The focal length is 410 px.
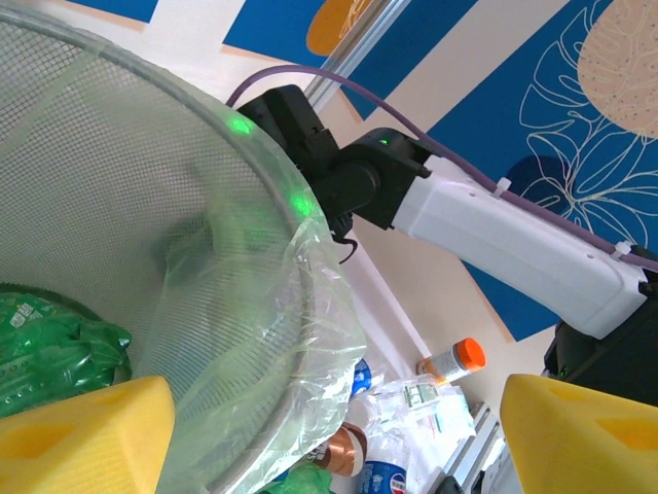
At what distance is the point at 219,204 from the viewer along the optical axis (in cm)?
29.1

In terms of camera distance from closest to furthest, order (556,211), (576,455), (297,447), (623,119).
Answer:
1. (576,455)
2. (297,447)
3. (623,119)
4. (556,211)

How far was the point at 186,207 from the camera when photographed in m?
0.31

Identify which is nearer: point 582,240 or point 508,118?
point 582,240

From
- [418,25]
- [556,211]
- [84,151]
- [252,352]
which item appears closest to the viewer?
[252,352]

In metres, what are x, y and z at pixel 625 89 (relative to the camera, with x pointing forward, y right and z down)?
(0.585, 0.433, -0.230)

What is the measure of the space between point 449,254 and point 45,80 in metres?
0.69

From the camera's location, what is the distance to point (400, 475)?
491 millimetres

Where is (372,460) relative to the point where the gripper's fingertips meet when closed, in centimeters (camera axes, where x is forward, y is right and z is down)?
(40.7, 5.2, 23.2)

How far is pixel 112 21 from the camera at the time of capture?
52.2 centimetres

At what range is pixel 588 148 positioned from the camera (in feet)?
2.05

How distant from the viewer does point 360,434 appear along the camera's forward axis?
481mm

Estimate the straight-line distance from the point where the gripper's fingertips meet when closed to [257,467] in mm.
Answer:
92

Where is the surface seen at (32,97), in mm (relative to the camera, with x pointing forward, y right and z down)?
(241, -179, -90)

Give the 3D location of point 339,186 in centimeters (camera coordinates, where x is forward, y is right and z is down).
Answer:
(31.4, 0.8, -4.6)

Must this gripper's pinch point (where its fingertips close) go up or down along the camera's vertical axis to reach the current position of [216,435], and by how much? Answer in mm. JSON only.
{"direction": "down", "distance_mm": 51}

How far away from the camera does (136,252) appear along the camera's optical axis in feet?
1.14

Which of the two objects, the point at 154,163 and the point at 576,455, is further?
the point at 154,163

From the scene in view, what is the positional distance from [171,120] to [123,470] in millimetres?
243

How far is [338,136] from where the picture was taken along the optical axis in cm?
89.4

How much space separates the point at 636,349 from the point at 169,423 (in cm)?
31.2

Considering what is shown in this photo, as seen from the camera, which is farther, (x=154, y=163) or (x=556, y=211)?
(x=556, y=211)

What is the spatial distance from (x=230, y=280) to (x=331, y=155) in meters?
0.13

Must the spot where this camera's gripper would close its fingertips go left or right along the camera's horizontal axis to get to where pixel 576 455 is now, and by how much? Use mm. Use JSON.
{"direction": "right", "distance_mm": 40}

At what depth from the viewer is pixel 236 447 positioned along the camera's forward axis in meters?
0.17

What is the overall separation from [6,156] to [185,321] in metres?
0.17

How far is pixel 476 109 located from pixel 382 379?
492 mm
